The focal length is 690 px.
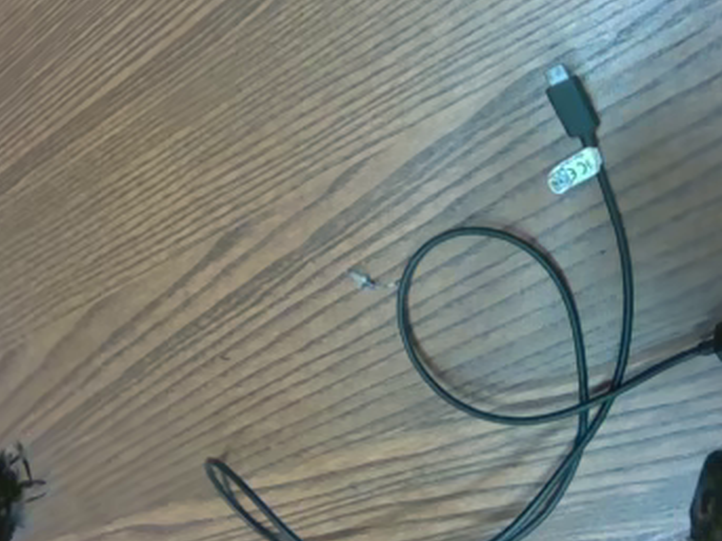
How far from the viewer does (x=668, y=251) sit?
26.0cm

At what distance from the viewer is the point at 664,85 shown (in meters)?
0.248

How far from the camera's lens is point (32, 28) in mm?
358

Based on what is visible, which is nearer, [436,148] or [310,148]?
[436,148]

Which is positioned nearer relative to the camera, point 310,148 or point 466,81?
point 466,81

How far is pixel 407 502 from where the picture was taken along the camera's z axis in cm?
32.9

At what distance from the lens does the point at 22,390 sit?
419 millimetres

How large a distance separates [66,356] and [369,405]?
18.9 cm

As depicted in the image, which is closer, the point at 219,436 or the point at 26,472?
the point at 219,436

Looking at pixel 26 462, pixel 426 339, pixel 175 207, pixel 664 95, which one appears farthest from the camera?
pixel 26 462

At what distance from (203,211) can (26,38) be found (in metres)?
0.142

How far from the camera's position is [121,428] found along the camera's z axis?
392mm

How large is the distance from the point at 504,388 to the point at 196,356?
16.0 cm

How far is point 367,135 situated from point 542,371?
125mm

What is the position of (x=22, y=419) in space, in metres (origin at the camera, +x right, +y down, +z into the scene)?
(-0.208, 0.091, 0.424)

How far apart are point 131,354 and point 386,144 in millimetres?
189

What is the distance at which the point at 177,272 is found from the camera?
35.4 centimetres

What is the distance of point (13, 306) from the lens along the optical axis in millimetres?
407

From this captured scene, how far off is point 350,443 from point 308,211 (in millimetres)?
113

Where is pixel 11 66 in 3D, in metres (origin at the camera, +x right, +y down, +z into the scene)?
(-0.193, -0.113, 0.370)

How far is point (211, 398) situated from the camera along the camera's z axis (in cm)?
36.2

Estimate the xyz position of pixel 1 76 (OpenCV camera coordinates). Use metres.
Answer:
(-0.201, -0.108, 0.374)

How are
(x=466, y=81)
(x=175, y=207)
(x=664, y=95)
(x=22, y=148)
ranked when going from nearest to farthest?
(x=664, y=95) < (x=466, y=81) < (x=175, y=207) < (x=22, y=148)
